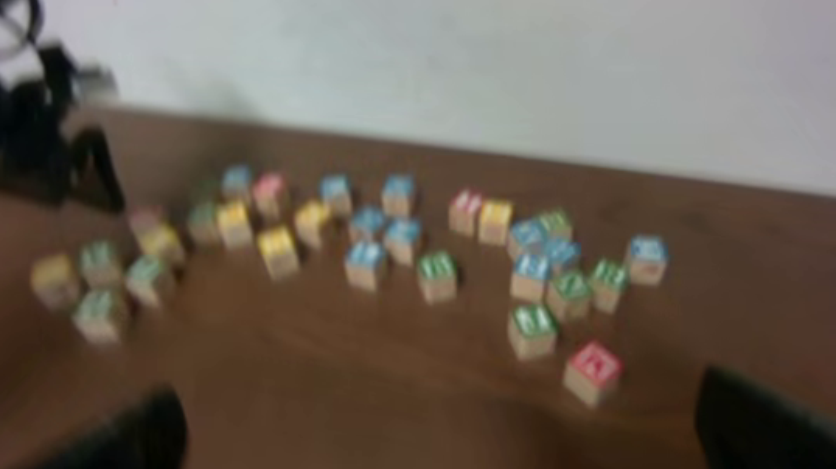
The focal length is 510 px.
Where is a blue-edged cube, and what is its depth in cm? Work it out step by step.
Location: (647, 249)
Endpoints: (643, 283), (649, 237)
Size in pixels = √((649 − 643)² + (283 − 237)²) = 46 px
True size ≈ 4.4 cm
Depth = focal length × true size ÷ size in pixels = 510 × 4.4 ÷ 46 = 48.8 cm
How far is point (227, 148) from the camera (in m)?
0.715
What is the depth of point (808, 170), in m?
0.554
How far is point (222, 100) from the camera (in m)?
0.756
